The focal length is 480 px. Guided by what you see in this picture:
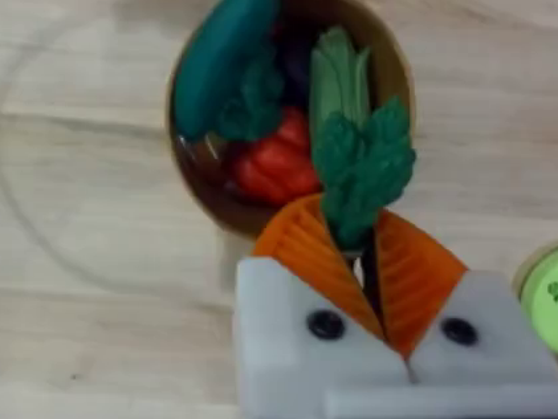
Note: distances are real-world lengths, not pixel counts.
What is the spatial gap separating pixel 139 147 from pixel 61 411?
0.219 meters

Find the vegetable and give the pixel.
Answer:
[362, 165]

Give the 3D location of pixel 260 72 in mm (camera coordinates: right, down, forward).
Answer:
(-10, -73, 259)

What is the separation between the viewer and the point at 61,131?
35.3 cm

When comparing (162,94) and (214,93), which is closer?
(214,93)

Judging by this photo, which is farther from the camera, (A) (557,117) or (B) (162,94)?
(A) (557,117)

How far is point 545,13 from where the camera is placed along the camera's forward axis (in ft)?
1.296

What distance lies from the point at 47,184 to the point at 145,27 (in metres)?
0.141

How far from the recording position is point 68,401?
363 mm

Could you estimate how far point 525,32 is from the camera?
0.394 m

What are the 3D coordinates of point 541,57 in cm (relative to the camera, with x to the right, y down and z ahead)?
(19.7, -11.5, 39.7)

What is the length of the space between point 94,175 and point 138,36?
0.361ft

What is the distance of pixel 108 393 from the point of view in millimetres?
367

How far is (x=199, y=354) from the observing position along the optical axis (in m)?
0.375

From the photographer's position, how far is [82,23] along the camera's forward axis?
1.153 ft

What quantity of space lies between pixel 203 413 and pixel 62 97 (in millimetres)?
270

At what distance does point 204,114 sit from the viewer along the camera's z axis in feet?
0.837

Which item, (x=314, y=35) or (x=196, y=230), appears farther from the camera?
(x=196, y=230)
